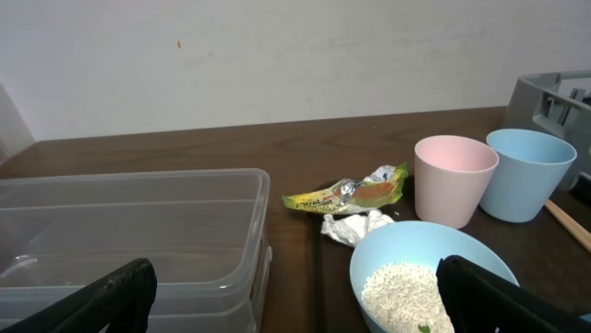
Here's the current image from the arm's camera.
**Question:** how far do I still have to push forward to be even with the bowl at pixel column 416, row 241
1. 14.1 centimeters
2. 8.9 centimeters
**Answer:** 1

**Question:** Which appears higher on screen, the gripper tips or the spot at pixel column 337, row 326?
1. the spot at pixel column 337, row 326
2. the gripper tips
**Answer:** 2

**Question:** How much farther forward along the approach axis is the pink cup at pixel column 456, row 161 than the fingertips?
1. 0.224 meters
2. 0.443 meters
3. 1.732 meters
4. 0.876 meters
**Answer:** 1

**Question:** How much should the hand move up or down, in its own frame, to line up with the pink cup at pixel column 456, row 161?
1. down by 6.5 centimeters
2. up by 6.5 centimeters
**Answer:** 1

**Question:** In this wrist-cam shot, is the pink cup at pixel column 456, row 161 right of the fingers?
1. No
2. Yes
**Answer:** 2

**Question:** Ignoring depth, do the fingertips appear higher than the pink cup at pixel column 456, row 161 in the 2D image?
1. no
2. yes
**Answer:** 1

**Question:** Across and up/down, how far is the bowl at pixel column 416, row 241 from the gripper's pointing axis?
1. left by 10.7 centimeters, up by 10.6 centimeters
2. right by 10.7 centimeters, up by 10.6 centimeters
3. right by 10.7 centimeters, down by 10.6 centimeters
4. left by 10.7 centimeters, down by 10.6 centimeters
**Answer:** 3

